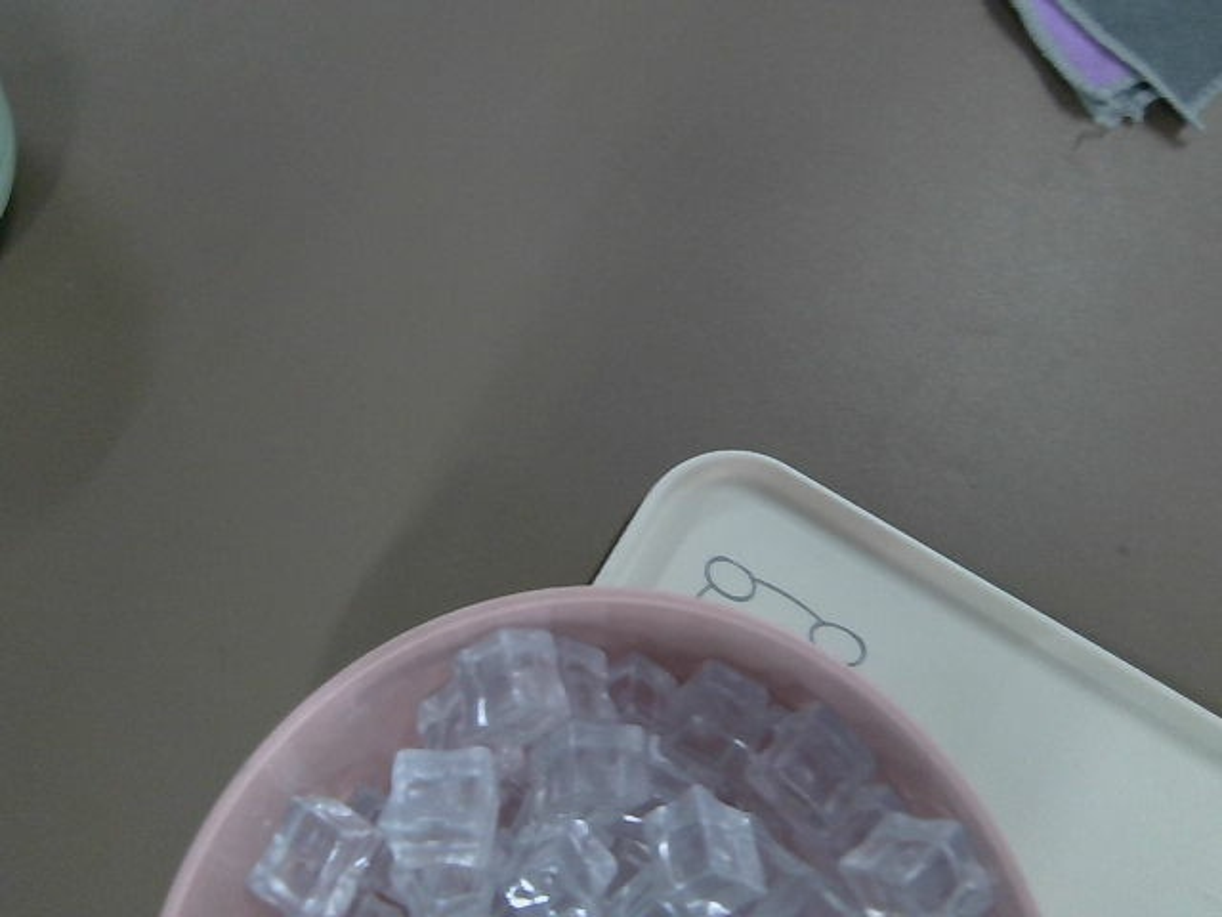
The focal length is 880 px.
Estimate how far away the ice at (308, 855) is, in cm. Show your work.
Actual size ≈ 2.5 cm
Edges: (275, 837), (362, 886)
Apparent size = √((362 - 275)² + (886 - 837)²) = 100 px
Depth = focal length · actual size / apparent size = 880 · 2.5 / 100 = 22.0 cm
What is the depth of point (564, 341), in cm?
32.8
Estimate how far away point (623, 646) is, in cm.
23.6
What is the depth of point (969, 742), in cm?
29.0
